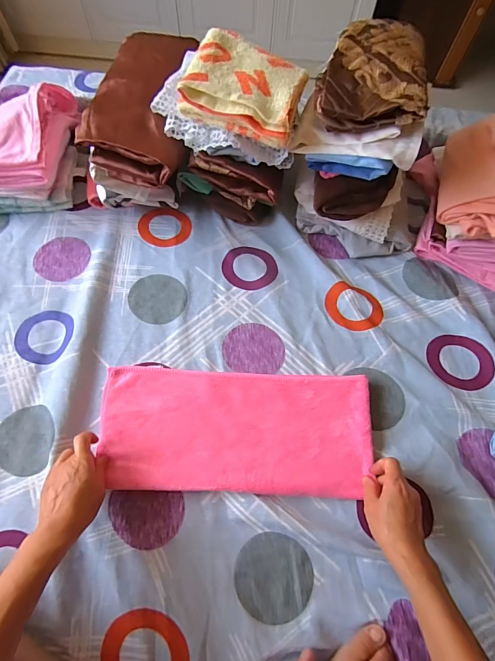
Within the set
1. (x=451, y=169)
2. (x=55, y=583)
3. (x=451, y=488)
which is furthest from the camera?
(x=451, y=169)

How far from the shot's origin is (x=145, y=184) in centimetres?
55.4

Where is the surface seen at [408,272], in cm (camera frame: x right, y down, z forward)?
(27.5, -10.0, 61.9)

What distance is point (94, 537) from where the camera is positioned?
1.453 ft

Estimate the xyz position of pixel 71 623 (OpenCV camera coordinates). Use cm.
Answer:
(-19.6, 32.7, 40.3)

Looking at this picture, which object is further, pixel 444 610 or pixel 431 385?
pixel 431 385

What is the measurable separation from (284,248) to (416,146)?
24.4cm

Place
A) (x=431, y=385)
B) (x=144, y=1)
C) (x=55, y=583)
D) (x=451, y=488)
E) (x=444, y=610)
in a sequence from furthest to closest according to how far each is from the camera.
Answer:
(x=144, y=1)
(x=431, y=385)
(x=451, y=488)
(x=55, y=583)
(x=444, y=610)

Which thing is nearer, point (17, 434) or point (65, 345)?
point (17, 434)

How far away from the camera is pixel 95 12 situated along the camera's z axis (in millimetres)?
1320

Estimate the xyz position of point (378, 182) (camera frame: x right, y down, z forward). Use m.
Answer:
(0.196, -0.221, 0.539)

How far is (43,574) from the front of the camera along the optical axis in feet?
1.143

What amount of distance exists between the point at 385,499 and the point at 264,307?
0.319 m

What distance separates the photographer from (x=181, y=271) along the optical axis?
2.015 ft

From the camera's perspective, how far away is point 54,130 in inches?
24.73

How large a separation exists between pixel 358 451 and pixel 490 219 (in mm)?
396

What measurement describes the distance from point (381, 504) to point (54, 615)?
388 mm

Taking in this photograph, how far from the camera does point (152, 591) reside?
0.425 meters

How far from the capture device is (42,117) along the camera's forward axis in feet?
2.007

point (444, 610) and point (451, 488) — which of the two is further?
point (451, 488)

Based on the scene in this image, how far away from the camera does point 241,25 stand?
1.287m

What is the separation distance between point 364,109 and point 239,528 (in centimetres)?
56.1

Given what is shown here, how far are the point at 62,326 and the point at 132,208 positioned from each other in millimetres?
255
